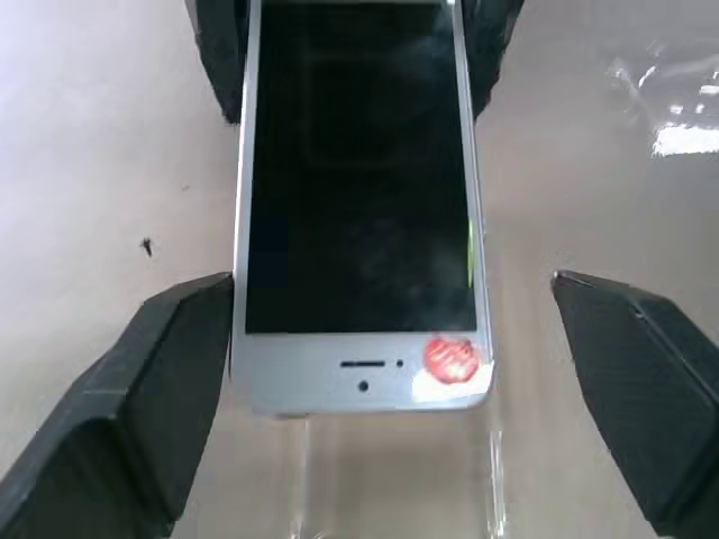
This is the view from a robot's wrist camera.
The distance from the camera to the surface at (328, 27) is 11.7 centimetres.
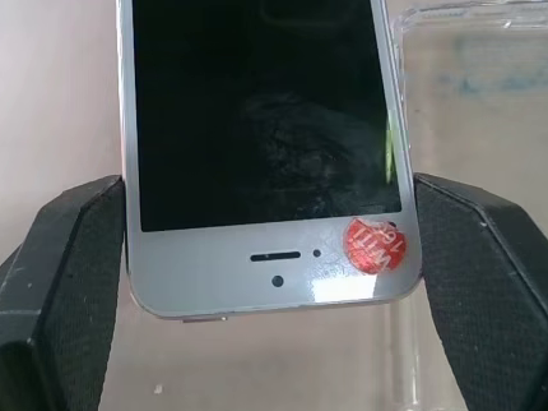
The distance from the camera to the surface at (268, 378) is 13.0 centimetres.
